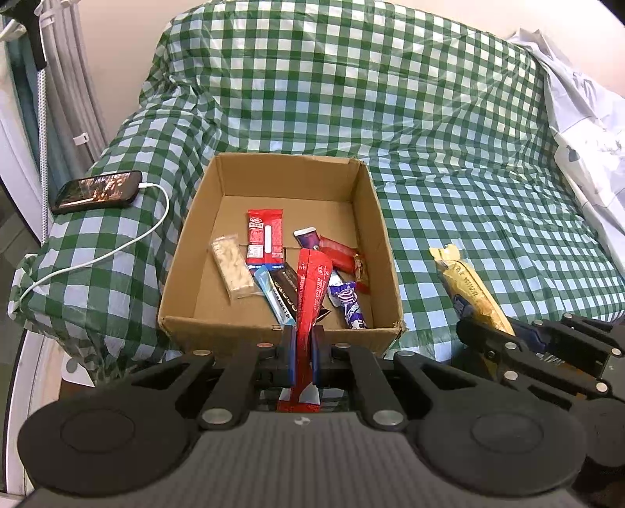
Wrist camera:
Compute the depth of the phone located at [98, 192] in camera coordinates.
~35.0 centimeters.

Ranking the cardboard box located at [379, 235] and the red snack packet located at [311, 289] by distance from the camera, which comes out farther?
The cardboard box.

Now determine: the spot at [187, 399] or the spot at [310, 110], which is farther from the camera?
The spot at [310, 110].

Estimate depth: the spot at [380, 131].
~71.6 centimeters.

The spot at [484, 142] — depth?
~73.8 centimeters.

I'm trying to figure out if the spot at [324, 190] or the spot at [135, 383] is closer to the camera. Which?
The spot at [135, 383].

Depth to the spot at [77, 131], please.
~59.6 centimeters.

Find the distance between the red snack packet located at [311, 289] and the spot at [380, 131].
~69.4 centimeters.

